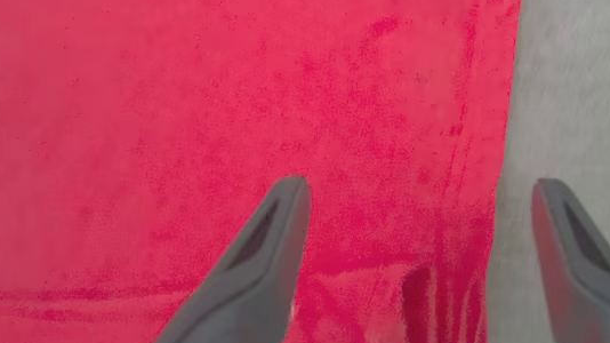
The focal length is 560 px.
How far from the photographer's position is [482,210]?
0.18 meters

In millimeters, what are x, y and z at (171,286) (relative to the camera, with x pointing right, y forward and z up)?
(-45, 214, -39)

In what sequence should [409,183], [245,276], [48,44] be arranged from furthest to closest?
[48,44]
[409,183]
[245,276]

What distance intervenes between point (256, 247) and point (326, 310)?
99 millimetres

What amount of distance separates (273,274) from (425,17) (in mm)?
152

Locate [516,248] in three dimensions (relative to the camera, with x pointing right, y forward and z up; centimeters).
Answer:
(6.8, 17.9, -2.6)

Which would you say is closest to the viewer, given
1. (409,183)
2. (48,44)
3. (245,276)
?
(245,276)

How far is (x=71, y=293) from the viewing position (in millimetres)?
230

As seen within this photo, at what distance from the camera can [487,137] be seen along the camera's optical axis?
0.19 meters

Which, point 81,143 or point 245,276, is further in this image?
point 81,143

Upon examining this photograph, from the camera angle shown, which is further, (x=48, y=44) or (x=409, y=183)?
(x=48, y=44)

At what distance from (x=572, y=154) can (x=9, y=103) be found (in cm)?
23.8

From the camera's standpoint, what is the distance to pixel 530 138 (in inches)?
7.34

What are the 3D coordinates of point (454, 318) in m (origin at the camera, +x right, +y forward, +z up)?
(0.045, 0.174, -0.045)

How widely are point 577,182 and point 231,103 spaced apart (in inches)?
5.27

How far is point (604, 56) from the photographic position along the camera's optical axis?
0.19m

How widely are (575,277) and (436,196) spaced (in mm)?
109

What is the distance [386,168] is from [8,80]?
0.18 m

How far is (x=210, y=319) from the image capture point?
0.08 m

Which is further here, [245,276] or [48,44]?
[48,44]

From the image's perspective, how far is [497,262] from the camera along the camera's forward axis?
0.18 metres

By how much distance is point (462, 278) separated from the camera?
17.6 cm

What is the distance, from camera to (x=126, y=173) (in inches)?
9.38
